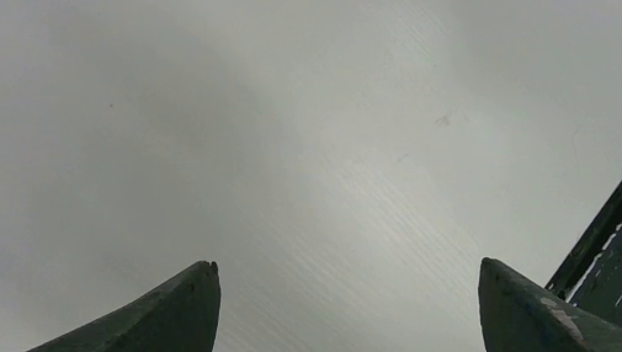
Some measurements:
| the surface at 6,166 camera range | 30.3cm. |
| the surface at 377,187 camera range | 35.3cm. |
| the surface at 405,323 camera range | 34.8cm. |
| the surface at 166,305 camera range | 10.9cm. |
